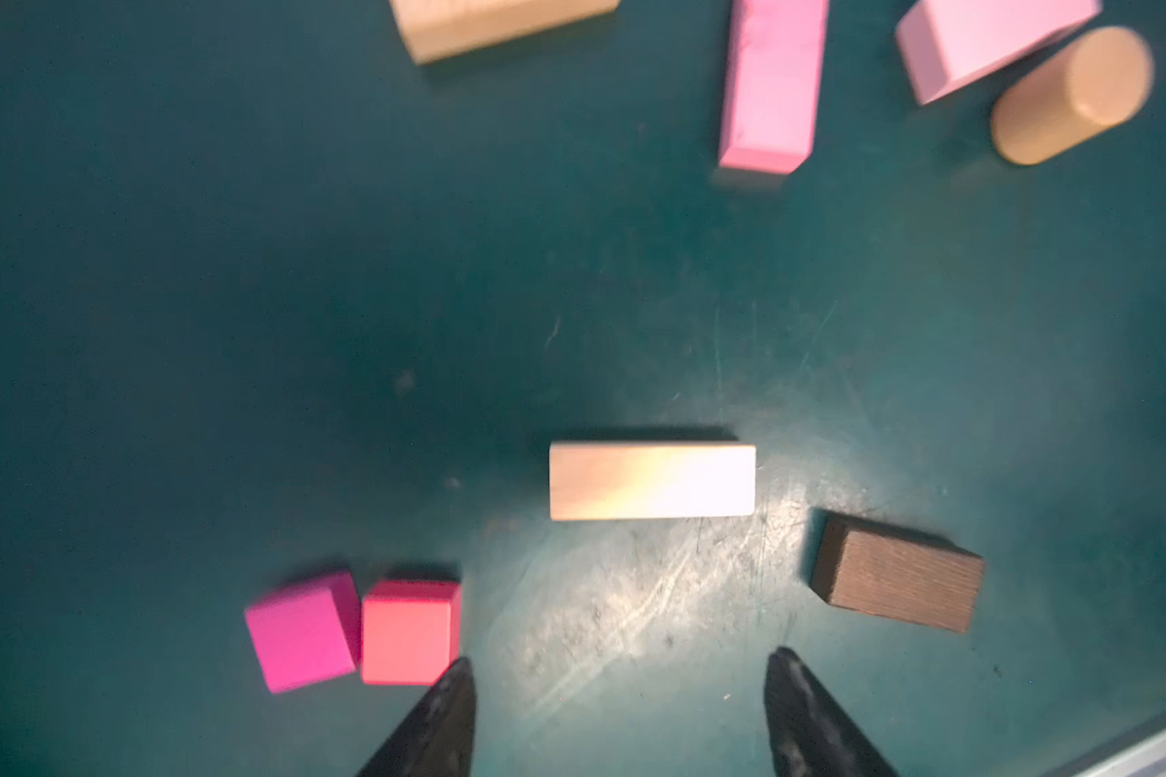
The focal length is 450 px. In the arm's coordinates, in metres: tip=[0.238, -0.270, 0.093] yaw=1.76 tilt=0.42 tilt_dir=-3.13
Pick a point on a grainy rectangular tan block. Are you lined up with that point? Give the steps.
Grainy rectangular tan block: at (611, 481)
Where the gripper would land: (598, 532)
Gap right in the image ≈ 0.003 m
Gap up in the image ≈ 0.023 m
Image right, in the arm's axes = (cos(yaw), sin(yaw)) = (cos(1.76), sin(1.76)) = (-0.188, 0.982)
Image up, in the arm's axes = (-sin(yaw), cos(yaw)) = (-0.982, -0.188)
Move = gap right × image right + gap up × image up = 0.003 × (-0.188, 0.982) + 0.023 × (-0.982, -0.188) = (-0.023, -0.001) m
Target = tip + move = (0.238, -0.270) + (-0.023, -0.001) = (0.215, -0.271) m
Length of the move = √((-0.023)² + (-0.001)²) = 0.023 m
Lined up (within 0.02 m)? 0.023 ≥ 0.02, so no
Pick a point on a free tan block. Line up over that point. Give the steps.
Free tan block: at (459, 9)
Where the gripper would land: (598, 532)
Gap right in the image ≈ -0.045 m
Gap up in the image ≈ 0.166 m
Image right, in the arm's axes = (cos(yaw), sin(yaw)) = (cos(1.76), sin(1.76)) = (-0.188, 0.982)
Image up, in the arm's axes = (-sin(yaw), cos(yaw)) = (-0.982, -0.188)
Move = gap right × image right + gap up × image up = -0.045 × (-0.188, 0.982) + 0.166 × (-0.982, -0.188) = (-0.155, -0.075) m
Target = tip + move = (0.238, -0.270) + (-0.155, -0.075) = (0.083, -0.345) m
Length of the move = √((-0.155)² + (-0.075)²) = 0.172 m
Lined up already (within 0.02 m)? 0.172 ≥ 0.02, so no
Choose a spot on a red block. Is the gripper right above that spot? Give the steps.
Red block: at (409, 610)
Where the gripper would land: (598, 532)
Gap right in the image ≈ -0.067 m
Gap up in the image ≈ -0.019 m
Image right, in the arm's axes = (cos(yaw), sin(yaw)) = (cos(1.76), sin(1.76)) = (-0.188, 0.982)
Image up, in the arm's axes = (-sin(yaw), cos(yaw)) = (-0.982, -0.188)
Move = gap right × image right + gap up × image up = -0.067 × (-0.188, 0.982) + (-0.019) × (-0.982, -0.188) = (0.031, -0.062) m
Target = tip + move = (0.238, -0.270) + (0.031, -0.062) = (0.269, -0.332) m
Length of the move = √(0.031² + (-0.062)²) = 0.069 m
Lined up (within 0.02 m)? 0.069 ≥ 0.02, so no
